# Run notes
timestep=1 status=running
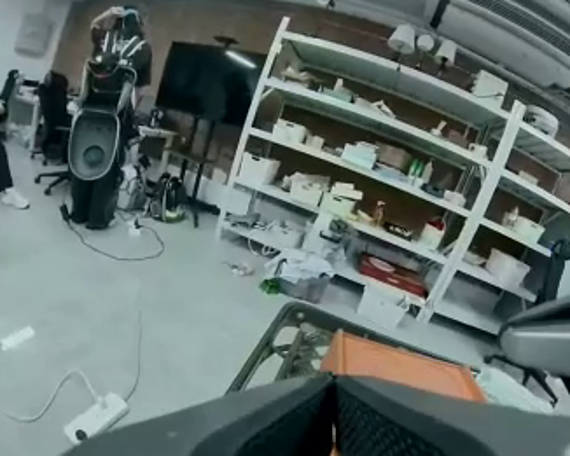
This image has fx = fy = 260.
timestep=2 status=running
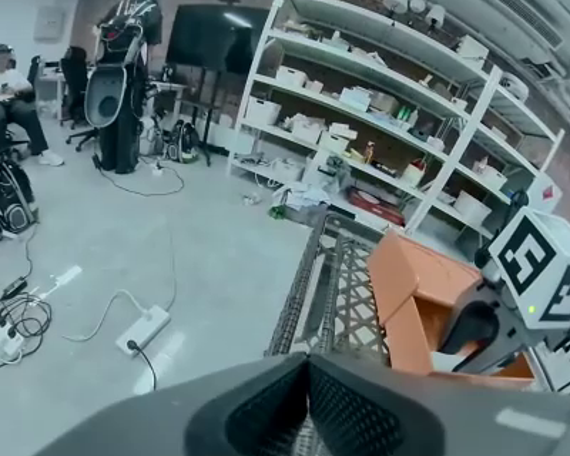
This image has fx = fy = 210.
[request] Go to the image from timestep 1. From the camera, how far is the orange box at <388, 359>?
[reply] 0.35 m.
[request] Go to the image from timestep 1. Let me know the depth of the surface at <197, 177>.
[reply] 2.81 m.
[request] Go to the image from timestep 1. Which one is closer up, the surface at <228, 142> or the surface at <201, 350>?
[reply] The surface at <201, 350>.
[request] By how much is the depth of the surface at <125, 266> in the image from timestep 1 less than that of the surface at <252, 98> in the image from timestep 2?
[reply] 0.29 m.
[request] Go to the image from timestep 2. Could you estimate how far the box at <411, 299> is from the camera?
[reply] 0.23 m.
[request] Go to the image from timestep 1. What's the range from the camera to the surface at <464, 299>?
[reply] 2.30 m.
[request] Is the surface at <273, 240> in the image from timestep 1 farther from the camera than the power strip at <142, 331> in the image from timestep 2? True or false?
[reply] True.
